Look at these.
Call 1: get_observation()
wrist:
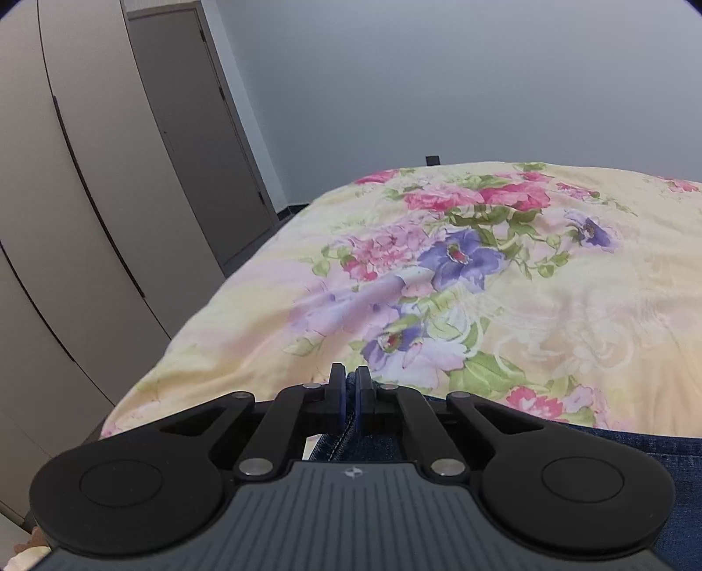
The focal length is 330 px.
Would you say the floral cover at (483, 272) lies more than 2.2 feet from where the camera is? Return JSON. {"answer": false}
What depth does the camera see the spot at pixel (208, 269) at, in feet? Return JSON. {"answer_ft": 4.7}
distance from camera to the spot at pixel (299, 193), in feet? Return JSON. {"answer_ft": 8.1}
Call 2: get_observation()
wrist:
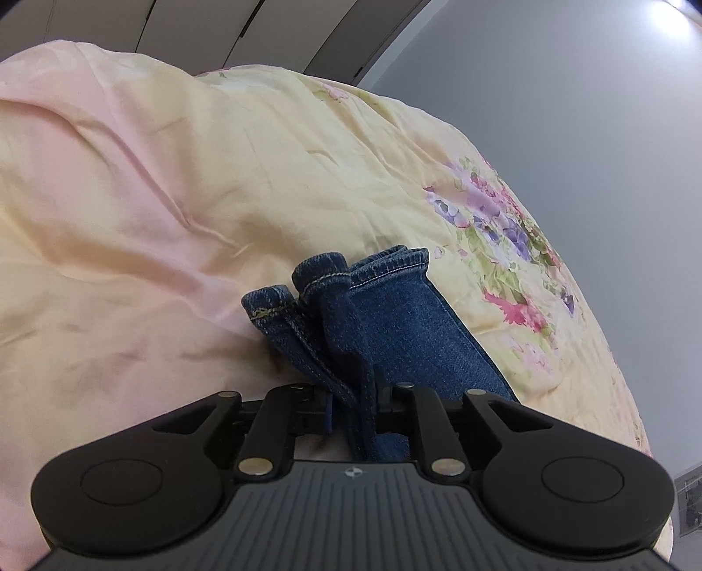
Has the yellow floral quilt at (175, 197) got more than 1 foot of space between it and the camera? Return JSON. {"answer": false}
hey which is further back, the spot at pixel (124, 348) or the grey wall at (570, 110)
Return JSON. {"answer": "grey wall at (570, 110)"}
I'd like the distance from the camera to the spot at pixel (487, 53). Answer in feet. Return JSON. {"answer_ft": 5.5}
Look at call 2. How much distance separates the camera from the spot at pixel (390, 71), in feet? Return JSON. {"answer_ft": 7.2}
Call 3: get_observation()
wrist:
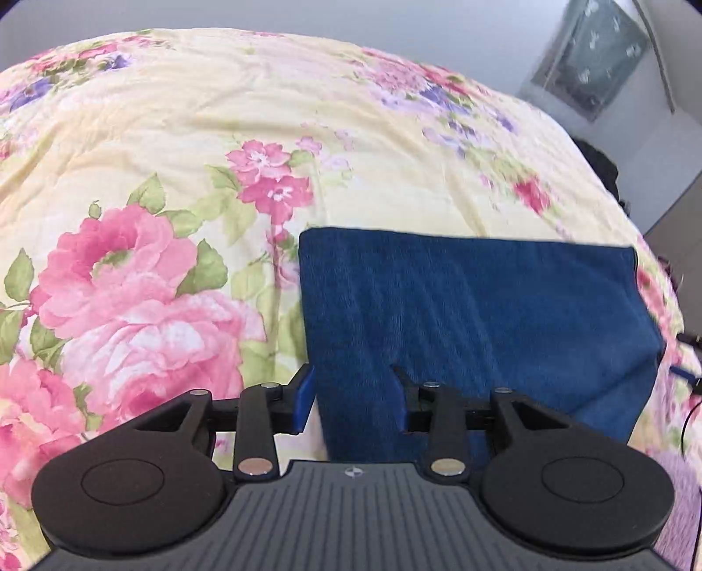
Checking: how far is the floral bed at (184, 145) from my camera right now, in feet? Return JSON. {"answer_ft": 1.0}
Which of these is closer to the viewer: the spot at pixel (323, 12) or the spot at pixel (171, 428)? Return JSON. {"answer": "spot at pixel (171, 428)"}
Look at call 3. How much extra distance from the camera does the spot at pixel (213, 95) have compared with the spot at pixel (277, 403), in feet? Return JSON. {"answer_ft": 0.8}
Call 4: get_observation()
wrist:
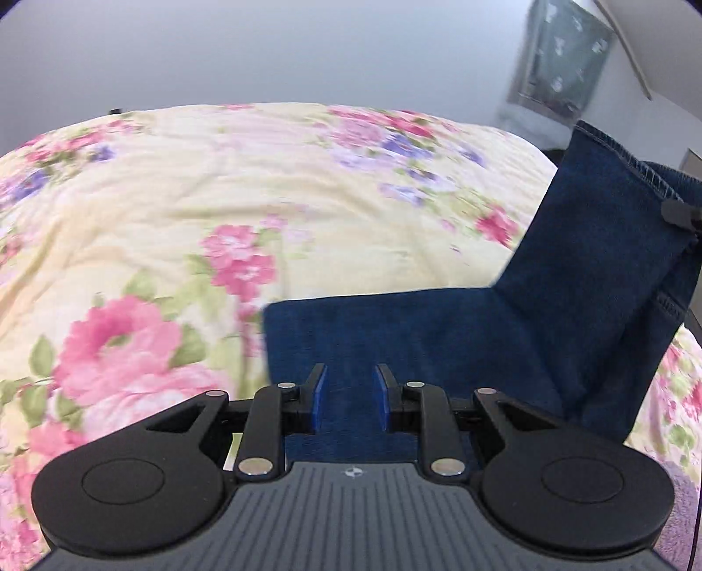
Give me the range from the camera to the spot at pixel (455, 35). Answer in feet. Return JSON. {"answer_ft": 4.8}
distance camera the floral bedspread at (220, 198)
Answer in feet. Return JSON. {"answer_ft": 1.4}
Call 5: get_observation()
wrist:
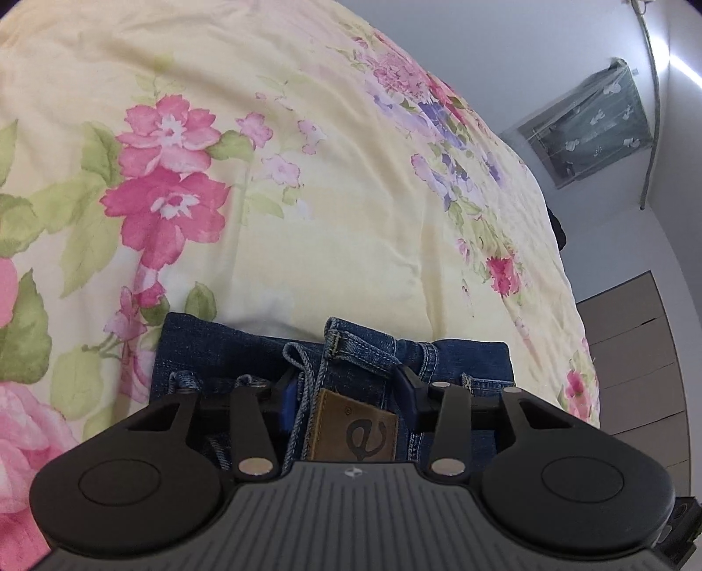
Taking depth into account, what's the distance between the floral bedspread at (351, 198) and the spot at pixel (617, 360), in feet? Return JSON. {"answer_ft": 9.8}
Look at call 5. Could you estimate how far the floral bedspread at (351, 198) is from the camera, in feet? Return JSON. {"answer_ft": 0.8}
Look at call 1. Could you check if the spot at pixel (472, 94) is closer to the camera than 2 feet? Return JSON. {"answer": false}
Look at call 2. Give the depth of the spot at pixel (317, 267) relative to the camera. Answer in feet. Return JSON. {"answer_ft": 0.4}
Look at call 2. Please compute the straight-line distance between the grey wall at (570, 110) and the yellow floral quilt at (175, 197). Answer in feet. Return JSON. {"answer_ft": 7.1}
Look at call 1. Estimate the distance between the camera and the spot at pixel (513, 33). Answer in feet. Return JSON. {"answer_ft": 3.5}
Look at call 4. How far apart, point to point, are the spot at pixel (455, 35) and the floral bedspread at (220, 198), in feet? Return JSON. {"answer_ft": 6.3}
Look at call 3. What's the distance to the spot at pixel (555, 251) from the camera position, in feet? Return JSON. {"answer_ft": 1.2}
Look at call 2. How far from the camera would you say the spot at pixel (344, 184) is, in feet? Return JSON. {"answer_ft": 0.9}
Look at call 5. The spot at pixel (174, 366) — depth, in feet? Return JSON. {"answer_ft": 0.4}
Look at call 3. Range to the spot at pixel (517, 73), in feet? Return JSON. {"answer_ft": 5.3}
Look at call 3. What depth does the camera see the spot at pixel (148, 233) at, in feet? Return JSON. {"answer_ft": 0.8}
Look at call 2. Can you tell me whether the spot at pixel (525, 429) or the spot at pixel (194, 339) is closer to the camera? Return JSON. {"answer": "spot at pixel (525, 429)"}
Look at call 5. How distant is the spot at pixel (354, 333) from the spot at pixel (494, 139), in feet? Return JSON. {"answer_ft": 2.6}
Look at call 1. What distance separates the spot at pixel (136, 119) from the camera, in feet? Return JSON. {"answer_ft": 3.4}
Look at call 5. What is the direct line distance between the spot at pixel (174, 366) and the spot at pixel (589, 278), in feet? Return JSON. {"answer_ft": 11.1}
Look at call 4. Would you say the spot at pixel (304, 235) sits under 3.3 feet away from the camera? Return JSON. {"answer": true}
